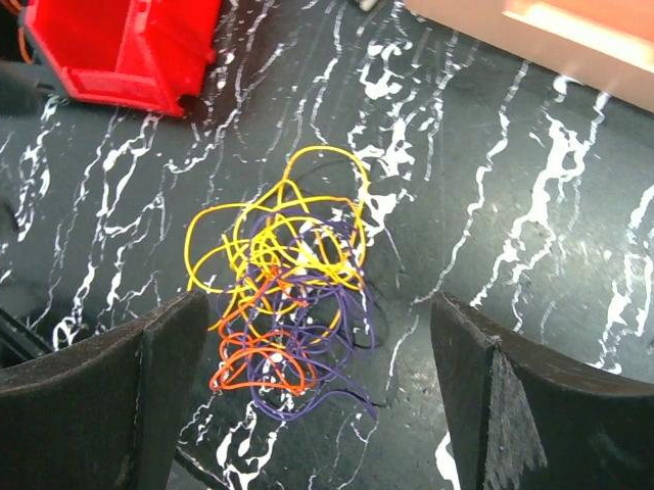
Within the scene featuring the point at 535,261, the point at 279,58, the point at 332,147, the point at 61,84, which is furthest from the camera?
the point at 61,84

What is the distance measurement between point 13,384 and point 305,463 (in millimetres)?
277

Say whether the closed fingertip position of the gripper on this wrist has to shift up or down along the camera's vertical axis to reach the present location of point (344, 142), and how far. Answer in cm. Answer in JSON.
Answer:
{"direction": "up", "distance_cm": 9.3}

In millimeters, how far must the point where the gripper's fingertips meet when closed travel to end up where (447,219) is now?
164

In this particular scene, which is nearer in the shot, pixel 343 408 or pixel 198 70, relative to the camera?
pixel 343 408

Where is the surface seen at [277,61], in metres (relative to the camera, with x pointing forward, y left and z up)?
(0.348, 0.038, 0.143)

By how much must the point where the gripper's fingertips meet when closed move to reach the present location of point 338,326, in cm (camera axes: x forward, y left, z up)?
(15.6, -1.2, -3.7)

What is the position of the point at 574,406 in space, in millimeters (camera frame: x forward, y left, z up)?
(59, -34, -22)

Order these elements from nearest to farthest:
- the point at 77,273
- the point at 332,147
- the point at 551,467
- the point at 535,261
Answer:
1. the point at 551,467
2. the point at 535,261
3. the point at 332,147
4. the point at 77,273

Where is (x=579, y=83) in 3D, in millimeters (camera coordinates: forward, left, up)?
(261, -152, 97)

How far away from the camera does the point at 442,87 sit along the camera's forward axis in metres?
0.294

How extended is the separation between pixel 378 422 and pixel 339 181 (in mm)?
168

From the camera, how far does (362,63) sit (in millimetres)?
319

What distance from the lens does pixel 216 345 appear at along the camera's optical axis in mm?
348

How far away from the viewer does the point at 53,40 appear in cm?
35.5

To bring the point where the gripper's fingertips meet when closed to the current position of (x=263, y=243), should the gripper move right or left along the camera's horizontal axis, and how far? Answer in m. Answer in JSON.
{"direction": "left", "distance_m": 0.044}

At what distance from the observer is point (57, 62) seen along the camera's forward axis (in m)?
0.363

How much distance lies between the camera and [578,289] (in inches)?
9.95

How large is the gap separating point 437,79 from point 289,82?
0.372ft

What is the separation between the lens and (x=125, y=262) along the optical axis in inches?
15.47

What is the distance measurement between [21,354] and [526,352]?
488mm

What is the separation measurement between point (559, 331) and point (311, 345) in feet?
0.531

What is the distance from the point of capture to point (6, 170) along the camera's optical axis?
1.535 ft

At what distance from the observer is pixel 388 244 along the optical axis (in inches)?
11.82

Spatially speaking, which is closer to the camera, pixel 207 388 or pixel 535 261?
pixel 535 261

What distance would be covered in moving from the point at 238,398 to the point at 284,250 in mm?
118

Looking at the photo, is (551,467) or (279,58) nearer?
(551,467)
